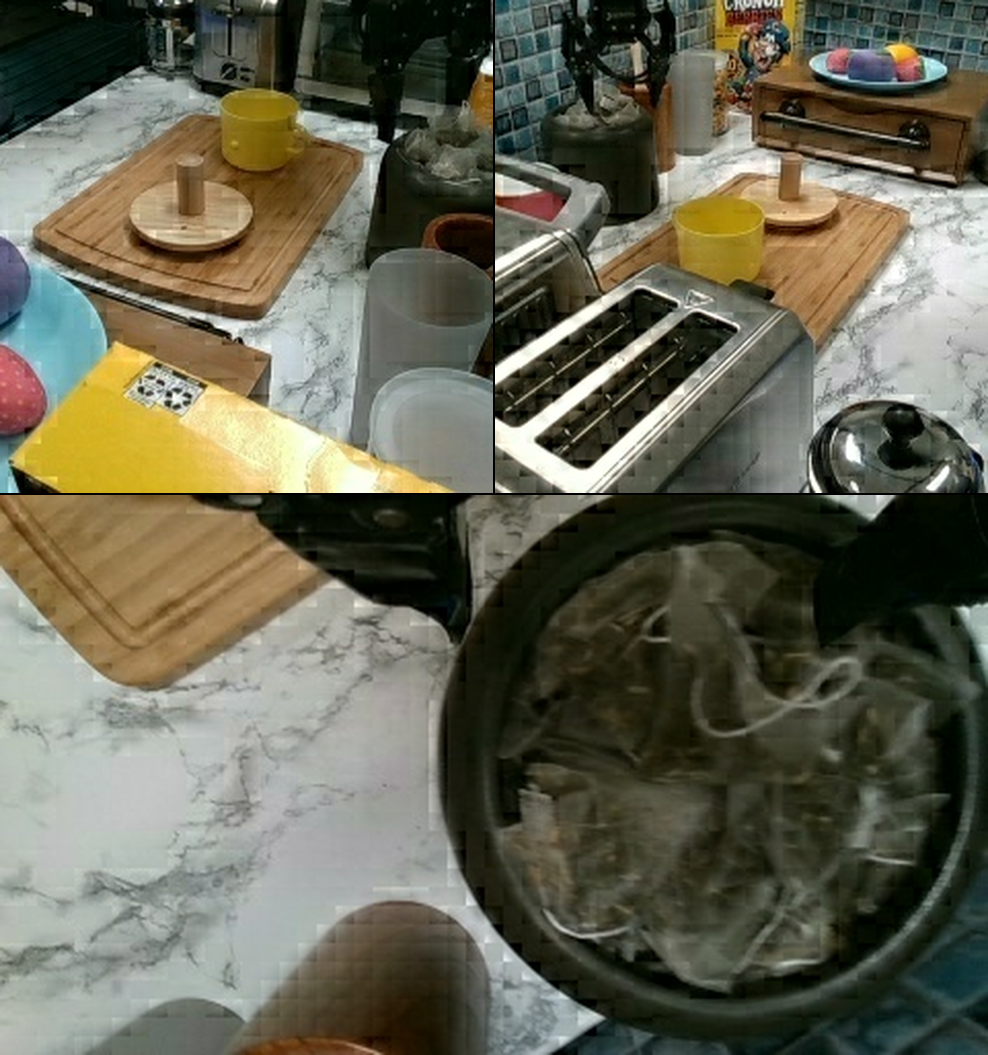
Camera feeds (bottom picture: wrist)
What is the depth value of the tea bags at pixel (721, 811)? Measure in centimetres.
19.8 centimetres
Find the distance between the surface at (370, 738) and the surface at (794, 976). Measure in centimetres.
21.1 centimetres
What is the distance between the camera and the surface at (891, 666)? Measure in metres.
0.190 metres
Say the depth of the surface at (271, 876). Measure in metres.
0.342 metres
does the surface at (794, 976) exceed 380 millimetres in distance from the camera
No
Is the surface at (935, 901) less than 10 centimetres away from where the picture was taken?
No
